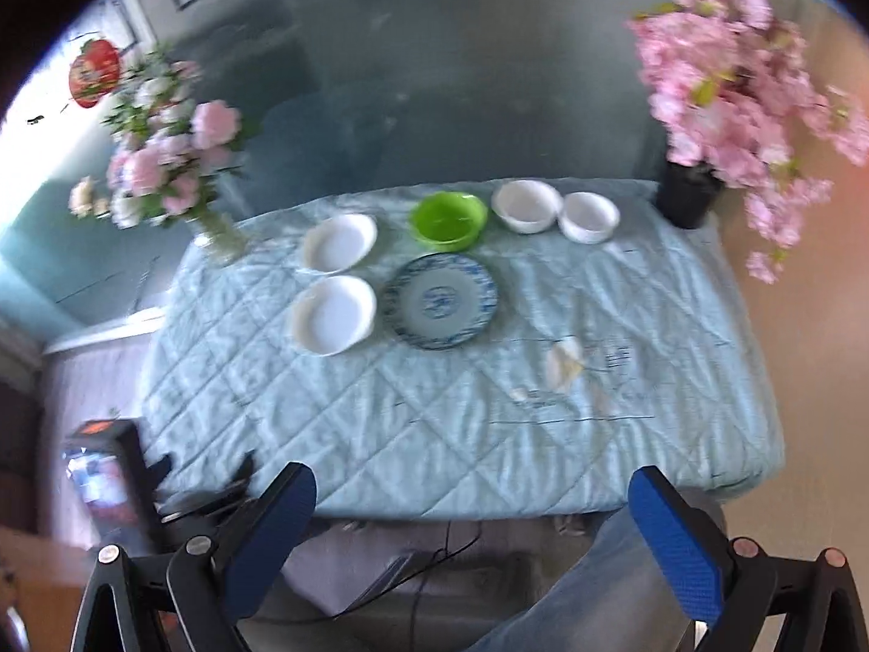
Which is more compact in actual size, the blue-patterned plate near (442,298) or the small white bowl near (587,218)? Answer in JSON. -> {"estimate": "small white bowl"}
With the small white bowl near (587,218) as the reference, is the blue-patterned plate near (442,298) to its left or right in the image? Answer in JSON. -> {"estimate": "left"}
Using the small white bowl near (587,218) as the anchor, say whether the green bowl near (445,221) is right or left of it in the image. Answer in JSON. -> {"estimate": "left"}
